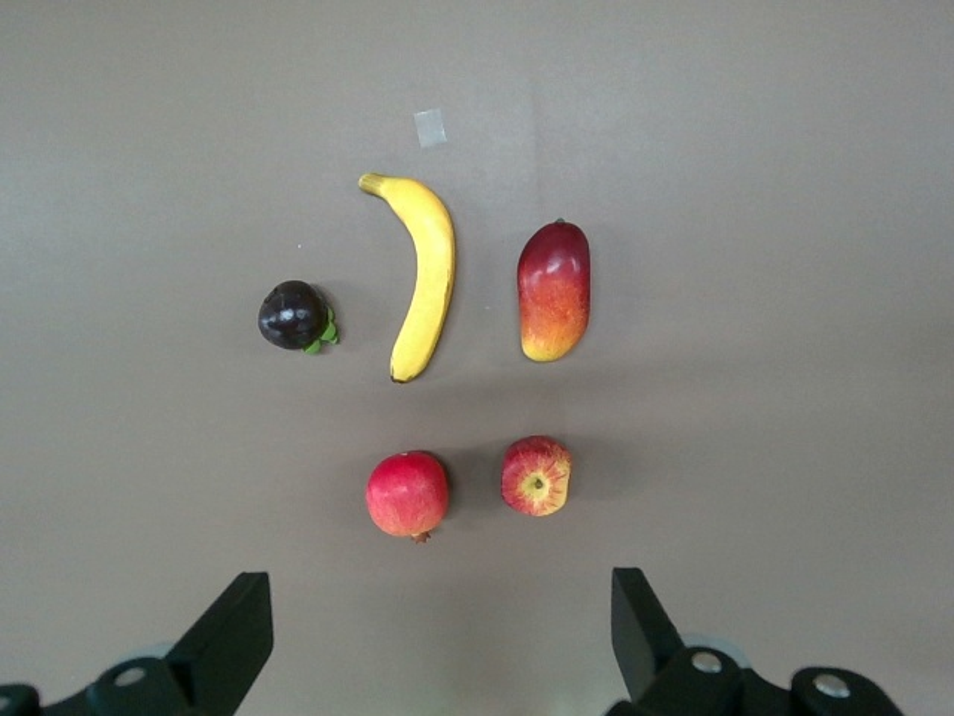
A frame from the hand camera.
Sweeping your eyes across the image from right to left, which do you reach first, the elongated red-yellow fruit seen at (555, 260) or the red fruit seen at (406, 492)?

The elongated red-yellow fruit

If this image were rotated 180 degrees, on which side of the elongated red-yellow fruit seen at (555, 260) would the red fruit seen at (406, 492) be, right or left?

Right

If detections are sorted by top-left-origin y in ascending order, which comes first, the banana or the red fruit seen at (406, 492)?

The banana

